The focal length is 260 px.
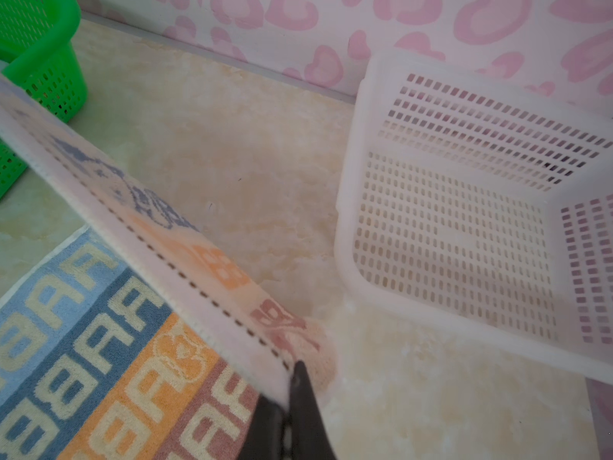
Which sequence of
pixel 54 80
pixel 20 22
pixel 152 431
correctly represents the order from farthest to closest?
pixel 20 22, pixel 54 80, pixel 152 431

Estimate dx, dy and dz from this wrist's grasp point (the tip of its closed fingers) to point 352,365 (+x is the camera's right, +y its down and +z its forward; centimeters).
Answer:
(5.5, 7.8, 17.3)

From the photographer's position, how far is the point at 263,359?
0.079 metres

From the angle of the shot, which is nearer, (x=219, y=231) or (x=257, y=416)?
(x=257, y=416)

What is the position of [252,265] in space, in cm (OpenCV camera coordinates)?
(-6.0, 3.7, 27.9)

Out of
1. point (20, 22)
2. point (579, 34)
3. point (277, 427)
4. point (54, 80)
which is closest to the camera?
point (277, 427)

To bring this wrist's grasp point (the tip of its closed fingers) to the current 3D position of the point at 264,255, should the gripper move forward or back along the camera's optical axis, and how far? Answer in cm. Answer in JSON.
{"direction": "forward", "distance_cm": 19.2}

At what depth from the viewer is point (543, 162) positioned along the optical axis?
0.353 meters

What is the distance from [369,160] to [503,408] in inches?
11.65

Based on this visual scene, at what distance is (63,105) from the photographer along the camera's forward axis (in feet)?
0.859

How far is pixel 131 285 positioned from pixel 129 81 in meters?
0.260

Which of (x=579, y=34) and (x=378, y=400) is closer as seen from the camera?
(x=378, y=400)

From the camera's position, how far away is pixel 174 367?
9.05 inches

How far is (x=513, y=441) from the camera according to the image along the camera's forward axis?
10.88 inches

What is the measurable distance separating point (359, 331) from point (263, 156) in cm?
22.6

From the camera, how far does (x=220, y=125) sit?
0.332 metres

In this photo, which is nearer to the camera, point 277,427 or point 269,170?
point 277,427

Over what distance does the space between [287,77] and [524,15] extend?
28.7cm

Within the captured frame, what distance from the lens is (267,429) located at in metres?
0.064

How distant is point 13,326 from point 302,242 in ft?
0.935

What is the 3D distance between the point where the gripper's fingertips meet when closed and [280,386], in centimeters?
1.9

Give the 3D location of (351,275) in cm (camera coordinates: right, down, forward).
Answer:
(3.1, 3.0, 18.7)

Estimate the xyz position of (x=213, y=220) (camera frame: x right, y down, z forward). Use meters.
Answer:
(-0.107, -0.010, 0.286)

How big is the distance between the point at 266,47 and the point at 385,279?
1.157 ft

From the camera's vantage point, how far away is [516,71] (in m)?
0.359

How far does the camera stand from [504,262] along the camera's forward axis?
1.122ft

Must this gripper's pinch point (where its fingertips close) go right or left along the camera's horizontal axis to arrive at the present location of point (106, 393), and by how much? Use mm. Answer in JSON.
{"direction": "left", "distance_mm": 168}
